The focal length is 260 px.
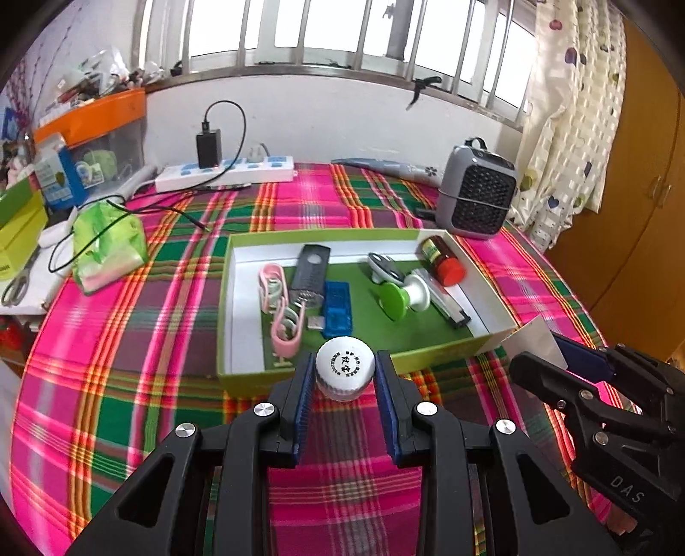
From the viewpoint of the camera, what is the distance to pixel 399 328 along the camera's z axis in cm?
22.2

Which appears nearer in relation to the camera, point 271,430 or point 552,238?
point 271,430

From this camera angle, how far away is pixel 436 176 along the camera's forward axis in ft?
1.517

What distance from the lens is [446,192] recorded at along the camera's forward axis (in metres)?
0.318

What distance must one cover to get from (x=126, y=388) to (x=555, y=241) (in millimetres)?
1241

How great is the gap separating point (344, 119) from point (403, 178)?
0.234m

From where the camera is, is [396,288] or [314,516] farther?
[396,288]

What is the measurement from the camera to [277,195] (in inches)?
14.69

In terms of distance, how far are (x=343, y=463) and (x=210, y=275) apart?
0.669ft

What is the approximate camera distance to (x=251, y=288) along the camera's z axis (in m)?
0.232

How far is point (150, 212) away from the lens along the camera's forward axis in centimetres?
28.8

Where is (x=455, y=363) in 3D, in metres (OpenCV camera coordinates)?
(0.096, 0.061, 0.204)

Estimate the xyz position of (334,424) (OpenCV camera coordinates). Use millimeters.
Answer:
(-5, 88, 160)

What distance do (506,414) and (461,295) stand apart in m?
0.134

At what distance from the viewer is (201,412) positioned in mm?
148

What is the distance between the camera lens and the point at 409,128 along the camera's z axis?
1.911ft

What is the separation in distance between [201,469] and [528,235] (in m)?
1.130

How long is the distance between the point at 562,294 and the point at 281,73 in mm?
706

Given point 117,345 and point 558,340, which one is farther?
point 117,345

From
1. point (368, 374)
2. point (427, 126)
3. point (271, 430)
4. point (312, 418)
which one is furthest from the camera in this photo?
point (427, 126)

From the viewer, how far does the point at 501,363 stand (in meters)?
0.207

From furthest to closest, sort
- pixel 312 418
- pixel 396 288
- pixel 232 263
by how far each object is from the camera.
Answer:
pixel 232 263, pixel 396 288, pixel 312 418

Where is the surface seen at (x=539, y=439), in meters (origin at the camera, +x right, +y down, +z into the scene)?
(0.170, 0.128, 0.152)
